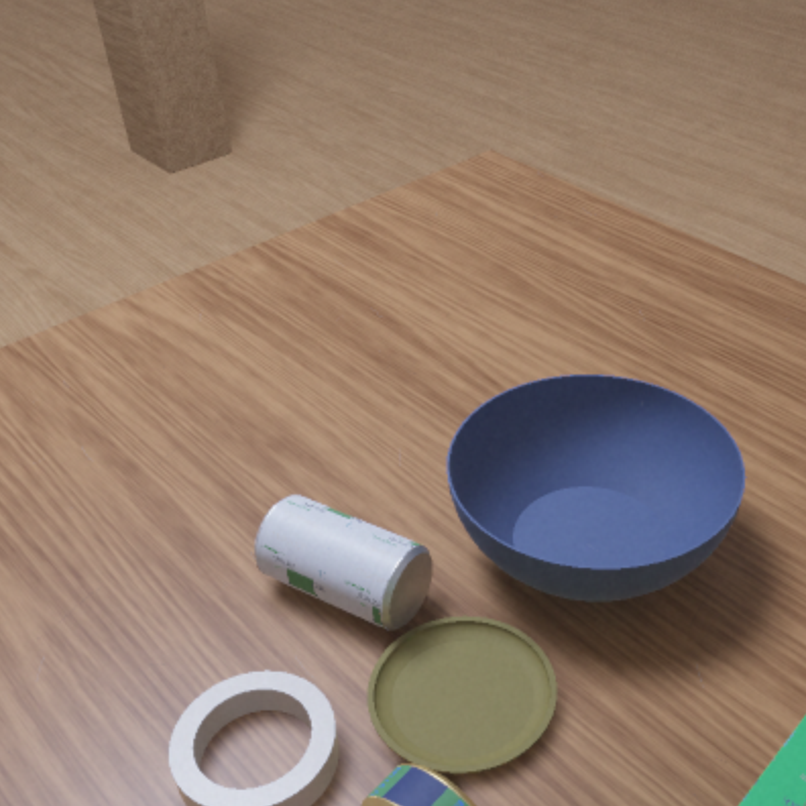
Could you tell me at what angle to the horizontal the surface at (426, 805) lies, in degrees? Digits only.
4
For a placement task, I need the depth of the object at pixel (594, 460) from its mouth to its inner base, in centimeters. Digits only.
8.2
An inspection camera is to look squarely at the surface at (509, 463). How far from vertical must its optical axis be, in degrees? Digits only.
51
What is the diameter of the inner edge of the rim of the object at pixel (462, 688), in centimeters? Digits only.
12.2
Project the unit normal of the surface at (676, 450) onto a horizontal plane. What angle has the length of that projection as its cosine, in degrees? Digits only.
31
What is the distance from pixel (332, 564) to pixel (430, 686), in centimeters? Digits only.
11.1
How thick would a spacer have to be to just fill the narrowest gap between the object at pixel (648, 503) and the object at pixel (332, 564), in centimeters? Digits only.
3.1
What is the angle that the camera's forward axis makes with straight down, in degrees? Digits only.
53
